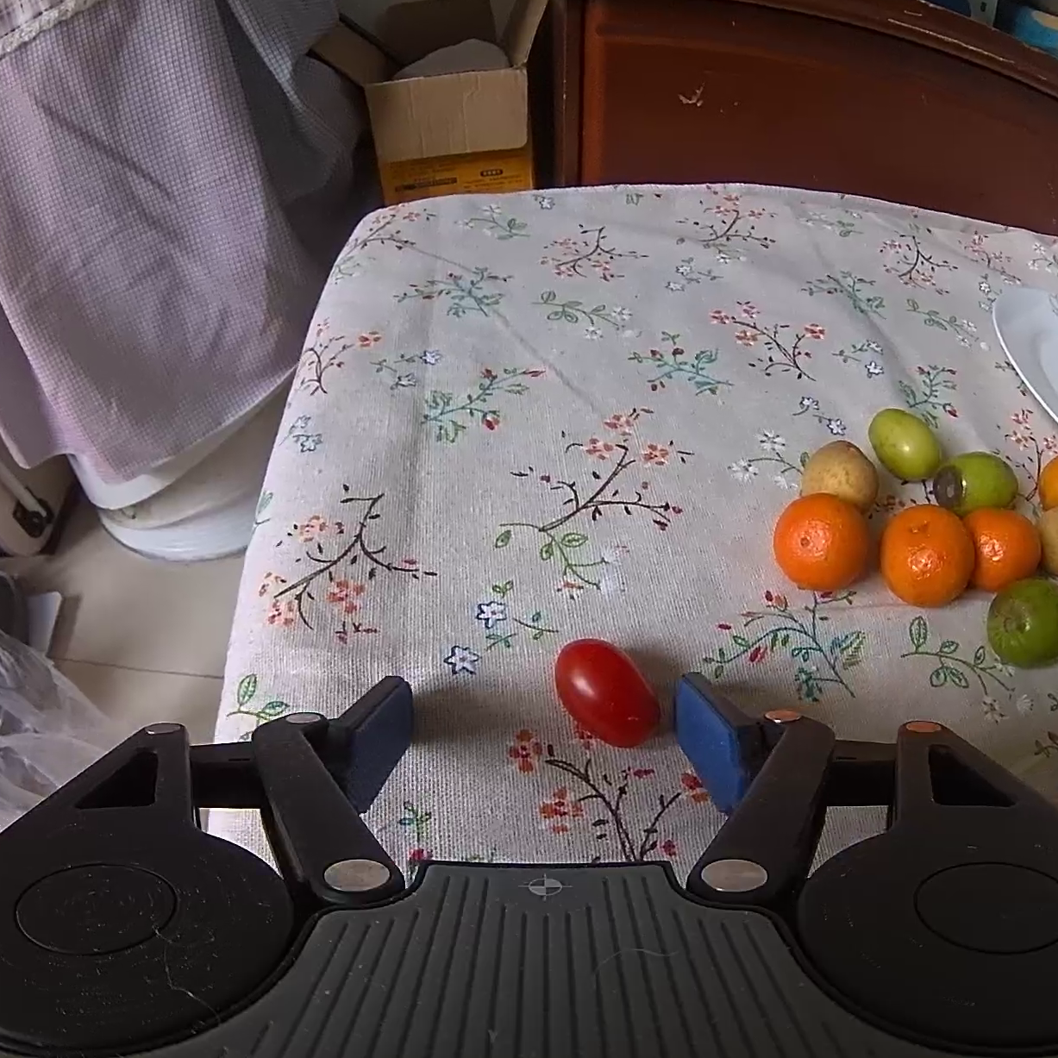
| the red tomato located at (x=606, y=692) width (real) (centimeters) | 2 |
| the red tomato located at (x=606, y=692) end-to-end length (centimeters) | 3 |
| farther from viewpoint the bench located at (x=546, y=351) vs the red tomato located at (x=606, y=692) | bench |
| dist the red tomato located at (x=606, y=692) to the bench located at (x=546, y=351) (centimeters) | 16 |
